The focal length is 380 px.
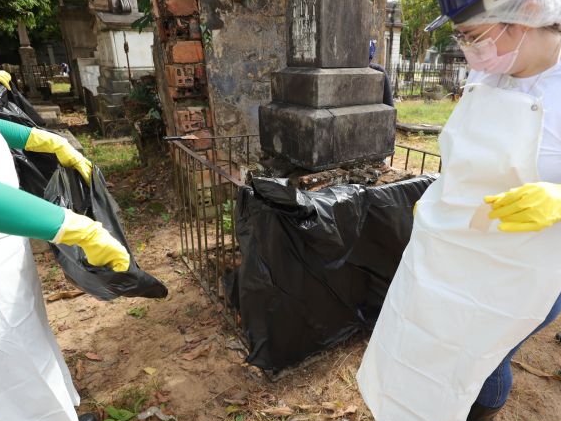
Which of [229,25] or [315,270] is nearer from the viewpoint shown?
[315,270]

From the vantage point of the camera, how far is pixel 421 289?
1396mm

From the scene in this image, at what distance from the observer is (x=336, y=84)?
2848mm

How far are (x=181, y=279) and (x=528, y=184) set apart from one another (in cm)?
296

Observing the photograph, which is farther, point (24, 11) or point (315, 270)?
point (24, 11)

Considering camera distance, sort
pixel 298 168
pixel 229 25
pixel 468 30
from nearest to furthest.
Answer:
pixel 468 30
pixel 298 168
pixel 229 25

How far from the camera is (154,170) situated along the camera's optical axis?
18.3 ft

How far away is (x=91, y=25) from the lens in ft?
40.2

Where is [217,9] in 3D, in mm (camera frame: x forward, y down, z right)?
(3740, -1968, -607)

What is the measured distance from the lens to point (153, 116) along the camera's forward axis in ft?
17.0

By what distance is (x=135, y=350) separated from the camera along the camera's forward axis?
2.70 meters

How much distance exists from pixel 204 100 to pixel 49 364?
304cm

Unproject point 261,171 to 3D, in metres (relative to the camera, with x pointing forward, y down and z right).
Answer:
(3.47, -0.36, -0.16)

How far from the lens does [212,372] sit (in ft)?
8.09

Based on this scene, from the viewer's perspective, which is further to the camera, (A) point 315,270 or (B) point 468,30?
(A) point 315,270

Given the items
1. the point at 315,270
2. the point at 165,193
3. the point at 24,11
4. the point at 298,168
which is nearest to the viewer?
the point at 315,270

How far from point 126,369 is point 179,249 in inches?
60.0

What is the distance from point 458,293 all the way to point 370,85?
86.7 inches

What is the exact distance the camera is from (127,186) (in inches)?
213

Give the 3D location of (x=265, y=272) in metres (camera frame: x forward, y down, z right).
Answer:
(2.07, 0.33, -0.07)

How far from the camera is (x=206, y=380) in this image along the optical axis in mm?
2407

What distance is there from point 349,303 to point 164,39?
3.13 metres

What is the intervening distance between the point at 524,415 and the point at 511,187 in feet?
5.51
